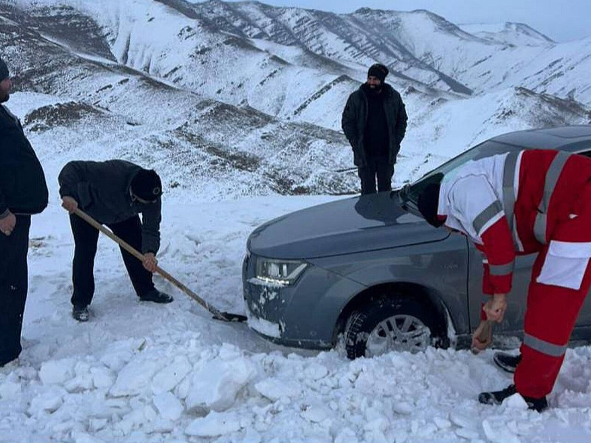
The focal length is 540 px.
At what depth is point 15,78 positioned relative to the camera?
85.3ft

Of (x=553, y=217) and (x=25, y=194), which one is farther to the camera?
(x=25, y=194)

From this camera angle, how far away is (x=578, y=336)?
3.41 metres

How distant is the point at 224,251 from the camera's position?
5848 mm

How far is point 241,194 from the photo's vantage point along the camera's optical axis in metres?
14.1

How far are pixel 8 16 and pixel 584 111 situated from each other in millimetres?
41090

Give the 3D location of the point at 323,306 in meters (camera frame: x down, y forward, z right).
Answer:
(0.54, 3.37, 0.18)

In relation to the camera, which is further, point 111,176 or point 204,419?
point 111,176

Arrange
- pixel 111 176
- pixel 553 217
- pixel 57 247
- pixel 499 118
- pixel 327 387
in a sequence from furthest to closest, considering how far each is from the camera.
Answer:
pixel 499 118
pixel 57 247
pixel 111 176
pixel 327 387
pixel 553 217

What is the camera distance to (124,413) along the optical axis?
287 cm

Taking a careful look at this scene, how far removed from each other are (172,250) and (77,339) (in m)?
2.02

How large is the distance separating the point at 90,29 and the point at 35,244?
48.8m

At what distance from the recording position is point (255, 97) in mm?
38344

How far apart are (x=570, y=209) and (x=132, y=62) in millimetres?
46773

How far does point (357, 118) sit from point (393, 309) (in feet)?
10.8

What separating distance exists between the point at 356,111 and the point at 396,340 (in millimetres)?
3385

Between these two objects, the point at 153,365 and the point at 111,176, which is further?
the point at 111,176

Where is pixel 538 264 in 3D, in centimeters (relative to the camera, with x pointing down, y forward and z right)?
(21, 268, 122)

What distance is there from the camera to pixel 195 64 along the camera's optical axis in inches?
1673

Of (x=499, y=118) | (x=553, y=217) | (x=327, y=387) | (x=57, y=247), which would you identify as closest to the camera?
(x=553, y=217)

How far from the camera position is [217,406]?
9.27 ft

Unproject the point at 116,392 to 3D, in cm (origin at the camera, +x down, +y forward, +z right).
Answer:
(95, 297, -99)

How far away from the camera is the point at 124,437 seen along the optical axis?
267cm
